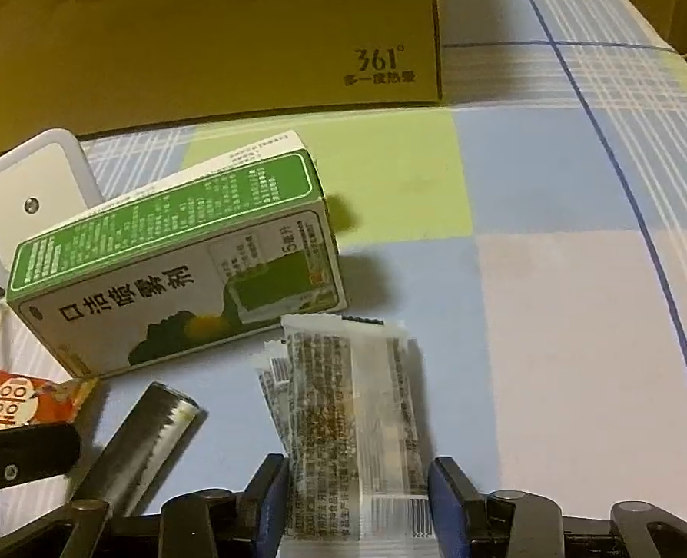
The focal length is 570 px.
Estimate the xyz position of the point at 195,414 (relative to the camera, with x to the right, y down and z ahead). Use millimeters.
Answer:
(-52, 46, 191)

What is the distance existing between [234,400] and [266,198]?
7.2 cm

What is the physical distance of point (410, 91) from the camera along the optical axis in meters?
0.29

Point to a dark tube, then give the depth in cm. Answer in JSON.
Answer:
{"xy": [147, 446], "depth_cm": 17.8}

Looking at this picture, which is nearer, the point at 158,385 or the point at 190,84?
the point at 158,385

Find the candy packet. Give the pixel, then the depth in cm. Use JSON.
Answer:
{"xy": [15, 404], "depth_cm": 19.1}

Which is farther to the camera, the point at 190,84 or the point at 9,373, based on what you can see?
the point at 190,84

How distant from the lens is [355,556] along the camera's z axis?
0.409 feet

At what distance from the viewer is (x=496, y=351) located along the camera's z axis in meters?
0.20

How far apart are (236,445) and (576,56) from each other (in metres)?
0.30

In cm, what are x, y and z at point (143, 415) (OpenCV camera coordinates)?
(-6.9, 4.6, 18.5)

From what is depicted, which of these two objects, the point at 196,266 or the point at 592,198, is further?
the point at 592,198

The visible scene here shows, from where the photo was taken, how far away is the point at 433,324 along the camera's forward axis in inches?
8.17

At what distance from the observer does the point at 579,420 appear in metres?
0.17

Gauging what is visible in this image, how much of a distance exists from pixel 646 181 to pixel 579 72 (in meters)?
0.10

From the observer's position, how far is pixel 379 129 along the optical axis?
29.2 centimetres

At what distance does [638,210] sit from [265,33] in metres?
0.20

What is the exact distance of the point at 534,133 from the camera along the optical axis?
274 millimetres

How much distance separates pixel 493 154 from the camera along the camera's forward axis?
0.27 m
